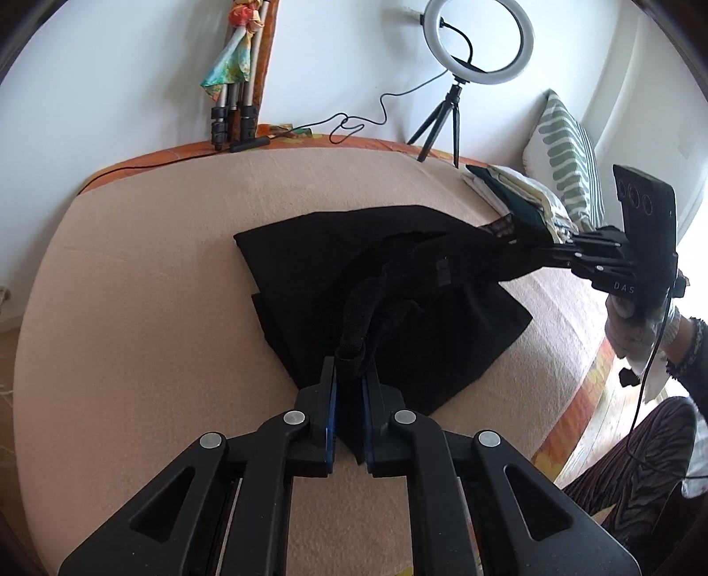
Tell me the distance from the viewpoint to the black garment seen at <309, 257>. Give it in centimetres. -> Roughly 22.4 cm
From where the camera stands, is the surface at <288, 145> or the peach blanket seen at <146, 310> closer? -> The peach blanket seen at <146, 310>
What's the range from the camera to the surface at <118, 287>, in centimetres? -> Roughly 16.9 cm
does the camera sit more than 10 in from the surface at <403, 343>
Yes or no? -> No
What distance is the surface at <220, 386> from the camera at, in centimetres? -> Roughly 14.7 cm
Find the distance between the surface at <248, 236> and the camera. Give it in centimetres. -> Roughly 22.8 cm
